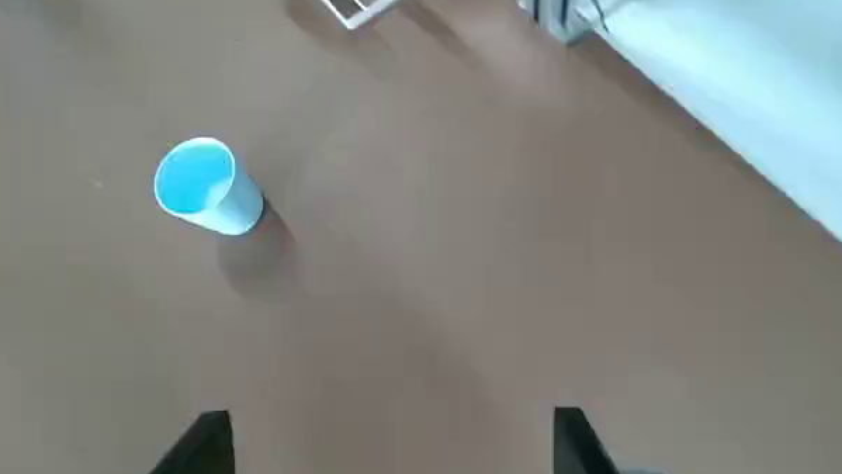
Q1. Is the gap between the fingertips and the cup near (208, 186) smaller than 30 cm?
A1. No

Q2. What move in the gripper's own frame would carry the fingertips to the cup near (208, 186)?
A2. 20.8 cm left, then 4.5 cm up, then 38.4 cm forward

